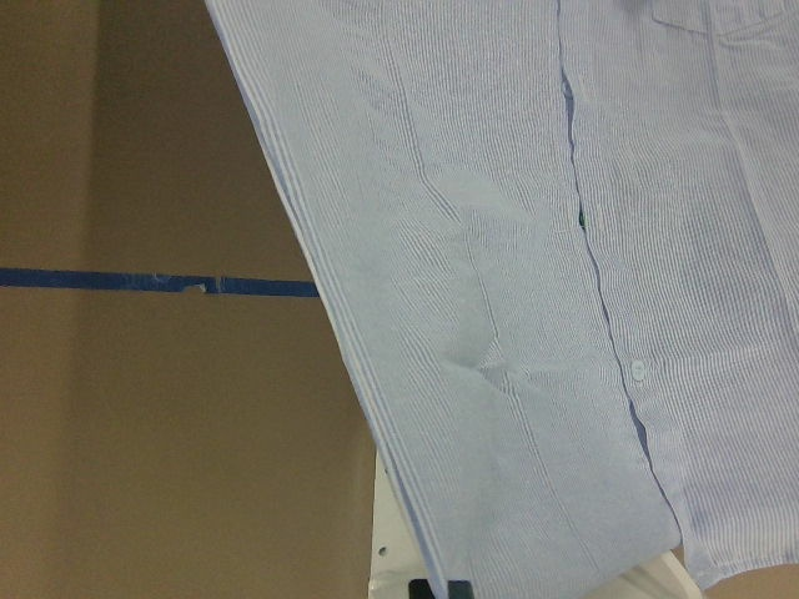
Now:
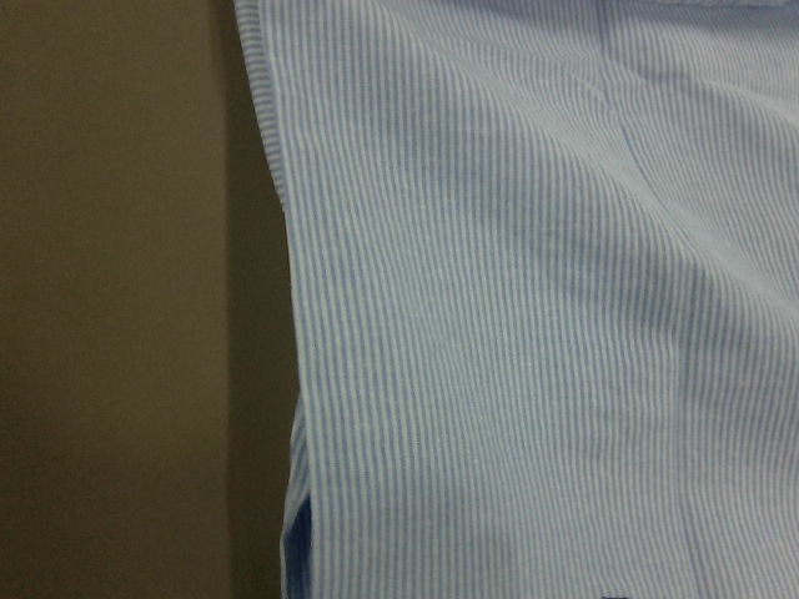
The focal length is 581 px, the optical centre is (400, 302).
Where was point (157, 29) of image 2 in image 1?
out of view
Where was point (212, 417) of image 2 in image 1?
out of view
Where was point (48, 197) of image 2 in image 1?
out of view
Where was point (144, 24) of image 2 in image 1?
out of view
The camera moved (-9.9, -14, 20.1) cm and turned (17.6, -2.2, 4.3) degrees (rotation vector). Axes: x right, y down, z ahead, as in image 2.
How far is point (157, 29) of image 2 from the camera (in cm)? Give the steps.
Match in image 1: out of view, so can't triangulate
Depth: about 17.9 cm
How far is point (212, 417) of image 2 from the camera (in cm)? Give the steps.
Match in image 1: out of view, so can't triangulate
Depth: about 16.4 cm
